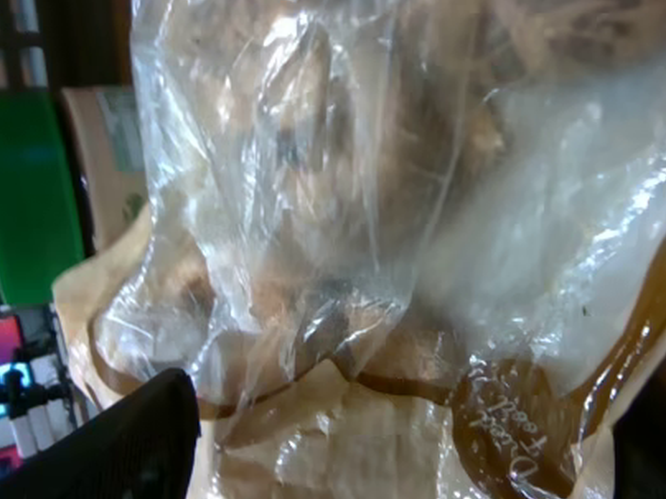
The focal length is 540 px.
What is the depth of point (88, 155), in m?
0.167
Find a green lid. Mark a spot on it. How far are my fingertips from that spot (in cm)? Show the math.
Where the fingertips would meet: at (380, 398), depth ≈ 9.5 cm
Green lid: at (17, 155), depth ≈ 15.7 cm
Forward = object depth - fingertip depth = 15.7 - 9.5 = 6.2 cm
Right of the fingertips ≈ -10.8 cm
Down from the fingertips ≈ -4.9 cm
Straight-line distance = sqrt(forward^2 + right^2 + down^2) = sqrt(6.2^2 + (-10.8)^2 + (-4.9)^2) = 13.4 cm
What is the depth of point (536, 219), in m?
0.092
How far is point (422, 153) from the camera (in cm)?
10.1
